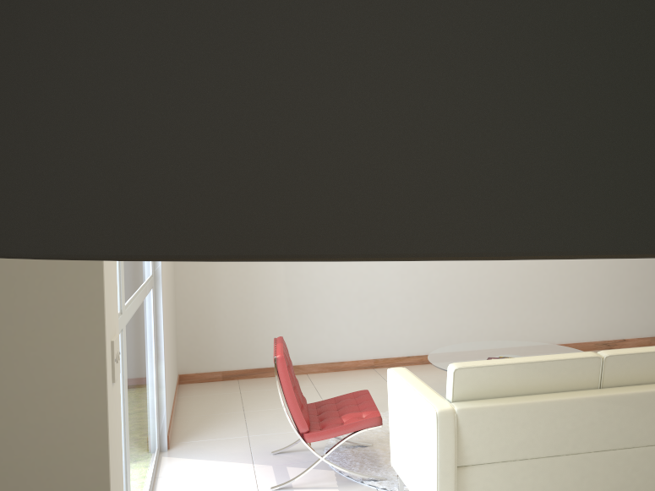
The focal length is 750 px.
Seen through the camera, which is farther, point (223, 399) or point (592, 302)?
point (592, 302)

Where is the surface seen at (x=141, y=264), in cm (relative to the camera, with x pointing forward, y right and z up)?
(462, -113, -12)

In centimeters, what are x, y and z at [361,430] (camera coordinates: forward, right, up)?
(472, 21, -113)

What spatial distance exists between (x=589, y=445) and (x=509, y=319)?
4463 mm

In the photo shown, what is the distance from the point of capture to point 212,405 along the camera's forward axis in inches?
266

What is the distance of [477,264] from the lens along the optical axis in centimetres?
807

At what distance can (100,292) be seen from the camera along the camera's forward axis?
1.82 m

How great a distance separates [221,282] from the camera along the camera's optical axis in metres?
7.65

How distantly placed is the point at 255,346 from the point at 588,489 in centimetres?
442

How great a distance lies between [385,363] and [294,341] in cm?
99

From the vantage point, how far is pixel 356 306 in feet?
25.9

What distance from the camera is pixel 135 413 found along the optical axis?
13.2ft

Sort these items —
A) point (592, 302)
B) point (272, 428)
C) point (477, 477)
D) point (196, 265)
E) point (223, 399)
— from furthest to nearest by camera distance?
point (592, 302)
point (196, 265)
point (223, 399)
point (272, 428)
point (477, 477)

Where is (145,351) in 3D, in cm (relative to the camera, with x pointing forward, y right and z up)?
(475, -113, -65)

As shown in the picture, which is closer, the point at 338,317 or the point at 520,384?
the point at 520,384

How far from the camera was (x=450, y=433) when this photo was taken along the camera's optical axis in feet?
11.8

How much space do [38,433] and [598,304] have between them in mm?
7479

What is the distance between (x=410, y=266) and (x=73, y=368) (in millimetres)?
6317

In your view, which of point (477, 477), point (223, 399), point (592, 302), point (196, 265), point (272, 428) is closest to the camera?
point (477, 477)

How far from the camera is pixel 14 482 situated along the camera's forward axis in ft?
5.93

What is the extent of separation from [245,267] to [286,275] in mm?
423

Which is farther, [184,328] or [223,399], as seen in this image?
[184,328]

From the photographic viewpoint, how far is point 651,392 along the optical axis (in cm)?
374
